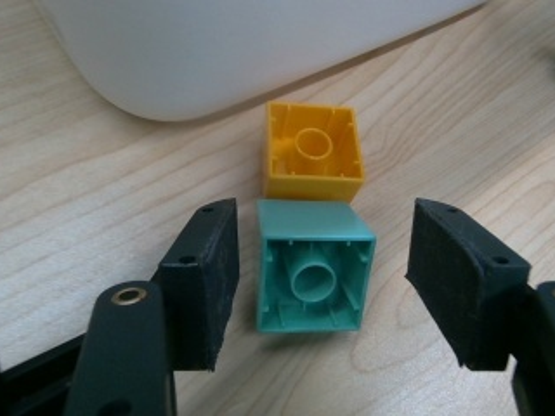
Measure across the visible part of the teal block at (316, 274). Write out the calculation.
Real span ≈ 4.0 cm
Opposite edges: (316, 201), (316, 330)
Span in the image = 330 − 201 = 129 px
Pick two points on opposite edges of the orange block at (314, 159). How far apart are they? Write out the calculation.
Real span ≈ 3.4 cm
Opposite edges: (313, 200), (317, 106)
Span in the image = √((317 − 313)² + (200 − 106)²) = 94 px
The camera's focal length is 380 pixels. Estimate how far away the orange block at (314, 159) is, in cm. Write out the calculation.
Depth = focal length × real span / span in the image = 380 × 3.4 / 94 = 13.7 cm
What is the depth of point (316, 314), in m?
0.116
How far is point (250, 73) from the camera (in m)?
0.133
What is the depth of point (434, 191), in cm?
15.4
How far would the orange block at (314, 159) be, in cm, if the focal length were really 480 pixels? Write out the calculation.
Depth = focal length × real span / span in the image = 480 × 3.4 / 94 = 17.4 cm
